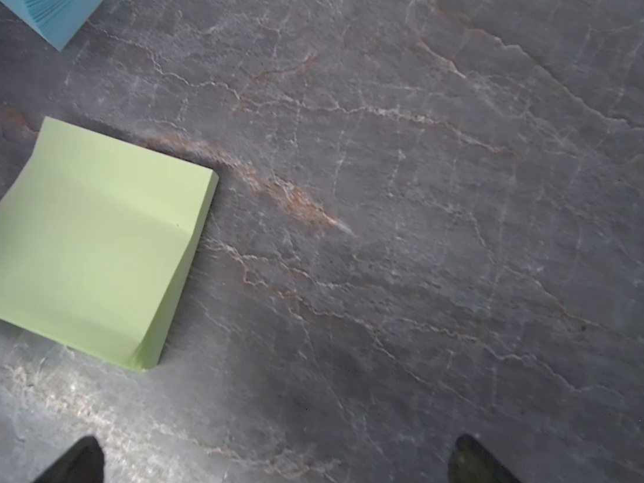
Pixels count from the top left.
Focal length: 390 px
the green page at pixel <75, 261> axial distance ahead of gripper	80 mm.
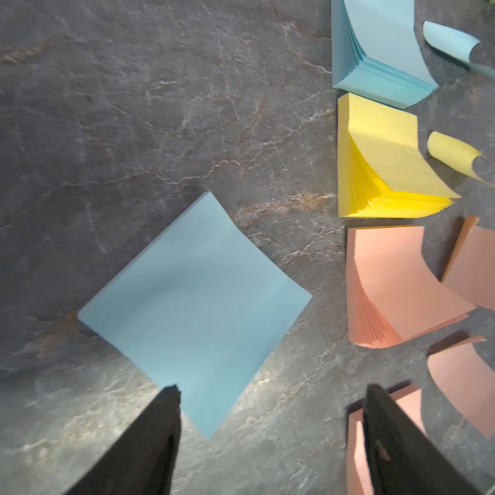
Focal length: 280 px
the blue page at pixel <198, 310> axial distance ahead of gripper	42 mm.
